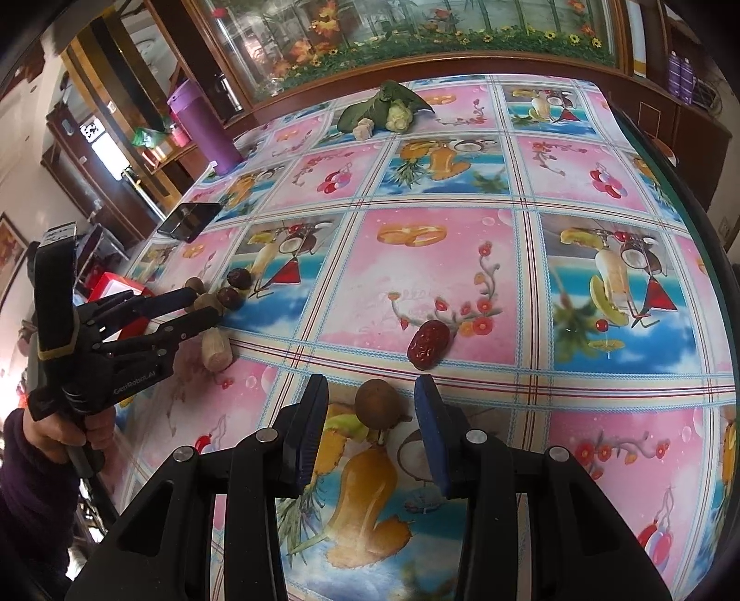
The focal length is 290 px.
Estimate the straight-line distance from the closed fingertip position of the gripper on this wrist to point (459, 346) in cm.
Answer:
5.8

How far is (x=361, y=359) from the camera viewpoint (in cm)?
16.8

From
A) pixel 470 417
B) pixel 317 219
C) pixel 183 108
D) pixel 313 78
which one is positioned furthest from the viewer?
pixel 313 78

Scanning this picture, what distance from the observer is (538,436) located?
0.369 feet

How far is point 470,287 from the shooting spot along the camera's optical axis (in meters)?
0.17

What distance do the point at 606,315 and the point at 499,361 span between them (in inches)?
3.12

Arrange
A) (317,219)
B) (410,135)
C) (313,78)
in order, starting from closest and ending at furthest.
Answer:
(317,219) → (410,135) → (313,78)

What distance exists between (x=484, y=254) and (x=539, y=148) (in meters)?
0.18

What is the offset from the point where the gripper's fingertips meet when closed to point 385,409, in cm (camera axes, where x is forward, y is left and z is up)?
(0.3, -0.8, -1.3)

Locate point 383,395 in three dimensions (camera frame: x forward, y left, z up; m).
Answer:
(0.134, -0.008, -0.042)

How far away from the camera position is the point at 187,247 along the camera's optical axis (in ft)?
1.12

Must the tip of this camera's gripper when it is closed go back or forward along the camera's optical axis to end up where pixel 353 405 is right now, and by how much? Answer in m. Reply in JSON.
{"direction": "forward", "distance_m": 0.024}

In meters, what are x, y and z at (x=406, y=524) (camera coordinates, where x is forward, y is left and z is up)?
(0.109, -0.019, -0.106)

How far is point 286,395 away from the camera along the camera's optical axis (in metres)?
0.17

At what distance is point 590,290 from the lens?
0.14m

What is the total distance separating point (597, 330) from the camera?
127 mm

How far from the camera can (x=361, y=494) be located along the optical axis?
0.407 ft

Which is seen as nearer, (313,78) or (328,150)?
(328,150)

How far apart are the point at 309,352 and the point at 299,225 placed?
14.0 centimetres

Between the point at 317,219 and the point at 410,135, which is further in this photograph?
the point at 410,135

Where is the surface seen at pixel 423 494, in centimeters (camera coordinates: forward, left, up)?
(11.6, -2.7, -9.1)

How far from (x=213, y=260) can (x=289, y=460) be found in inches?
11.27

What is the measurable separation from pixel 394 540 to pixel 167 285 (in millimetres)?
374

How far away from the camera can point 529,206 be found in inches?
7.52

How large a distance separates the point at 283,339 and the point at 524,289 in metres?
0.17

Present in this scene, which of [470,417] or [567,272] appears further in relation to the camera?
[567,272]

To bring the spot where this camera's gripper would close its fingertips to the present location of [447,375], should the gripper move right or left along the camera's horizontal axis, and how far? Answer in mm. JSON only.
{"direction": "right", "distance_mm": 42}
